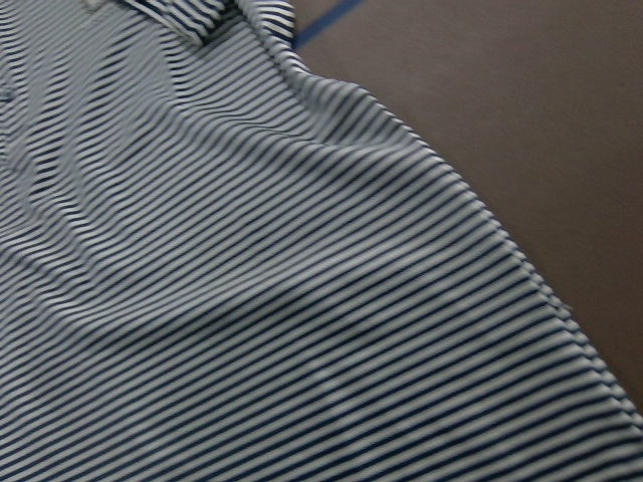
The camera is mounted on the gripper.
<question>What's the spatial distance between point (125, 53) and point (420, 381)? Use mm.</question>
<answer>Approximately 303 mm.</answer>
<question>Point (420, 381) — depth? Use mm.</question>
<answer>Approximately 224 mm.</answer>
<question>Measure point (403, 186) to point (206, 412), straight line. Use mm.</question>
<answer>Approximately 171 mm.</answer>
